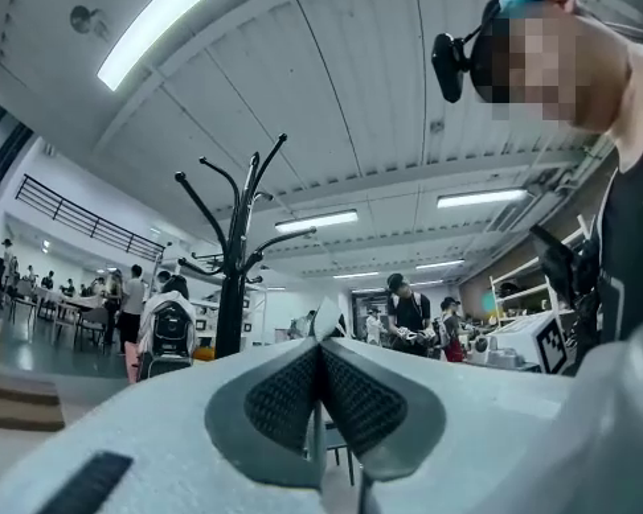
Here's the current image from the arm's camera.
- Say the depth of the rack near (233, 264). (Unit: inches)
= 17
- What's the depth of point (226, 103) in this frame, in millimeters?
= 1335
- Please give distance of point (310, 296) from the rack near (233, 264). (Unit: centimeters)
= 461
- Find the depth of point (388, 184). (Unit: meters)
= 2.20
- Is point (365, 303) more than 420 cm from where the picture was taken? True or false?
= true
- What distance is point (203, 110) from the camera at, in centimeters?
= 136
